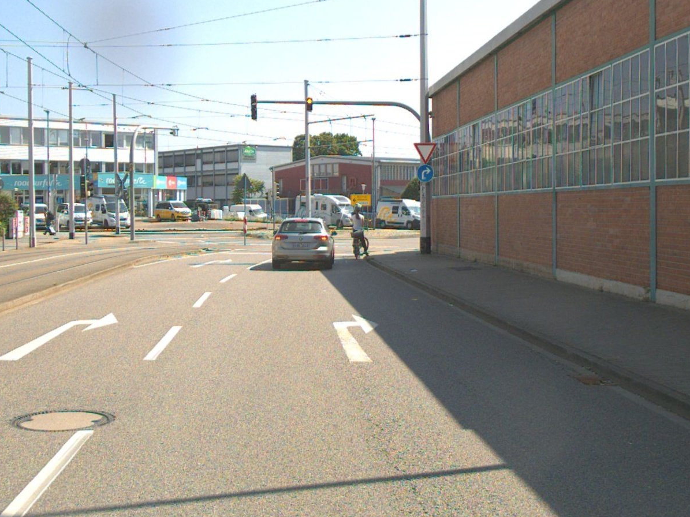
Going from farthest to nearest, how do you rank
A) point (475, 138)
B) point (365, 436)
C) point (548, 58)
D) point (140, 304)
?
1. point (475, 138)
2. point (548, 58)
3. point (140, 304)
4. point (365, 436)

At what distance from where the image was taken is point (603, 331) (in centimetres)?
1175

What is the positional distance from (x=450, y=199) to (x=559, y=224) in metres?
11.7

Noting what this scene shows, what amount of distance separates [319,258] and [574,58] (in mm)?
11148

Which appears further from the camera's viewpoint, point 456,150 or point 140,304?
point 456,150

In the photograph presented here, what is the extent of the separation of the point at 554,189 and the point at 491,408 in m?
12.4

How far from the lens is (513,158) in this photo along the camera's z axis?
22.6m

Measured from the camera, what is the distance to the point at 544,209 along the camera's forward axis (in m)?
20.2

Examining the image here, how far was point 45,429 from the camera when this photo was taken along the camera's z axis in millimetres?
6763

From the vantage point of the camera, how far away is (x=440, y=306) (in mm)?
16171

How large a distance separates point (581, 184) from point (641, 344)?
7523 mm

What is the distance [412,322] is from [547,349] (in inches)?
123

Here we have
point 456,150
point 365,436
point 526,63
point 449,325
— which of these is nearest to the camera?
point 365,436

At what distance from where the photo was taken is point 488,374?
30.5ft

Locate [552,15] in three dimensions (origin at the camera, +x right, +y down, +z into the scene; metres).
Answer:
(4.28, -4.80, 19.40)

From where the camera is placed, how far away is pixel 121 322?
1341 cm

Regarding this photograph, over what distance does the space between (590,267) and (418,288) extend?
13.3 ft

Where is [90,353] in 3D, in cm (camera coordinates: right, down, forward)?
(-284, 102, 1034)

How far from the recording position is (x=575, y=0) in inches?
704

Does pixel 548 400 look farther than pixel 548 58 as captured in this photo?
No

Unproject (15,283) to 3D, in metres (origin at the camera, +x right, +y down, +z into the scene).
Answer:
(-7.23, 0.52, 20.10)

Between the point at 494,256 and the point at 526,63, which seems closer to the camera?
the point at 526,63

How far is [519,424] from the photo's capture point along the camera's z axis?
7.16 metres
